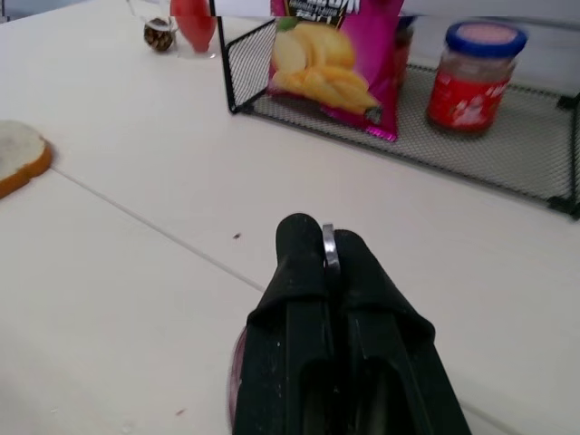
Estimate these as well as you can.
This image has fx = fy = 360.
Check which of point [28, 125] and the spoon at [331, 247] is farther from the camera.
point [28, 125]
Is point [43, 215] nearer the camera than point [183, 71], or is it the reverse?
point [43, 215]
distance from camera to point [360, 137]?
31.6 cm
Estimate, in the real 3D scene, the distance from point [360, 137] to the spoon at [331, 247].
25.1 cm
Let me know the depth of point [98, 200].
26.2 cm
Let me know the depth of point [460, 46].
26.9 cm
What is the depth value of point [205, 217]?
24.9 cm
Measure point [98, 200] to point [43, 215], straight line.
3.7 cm
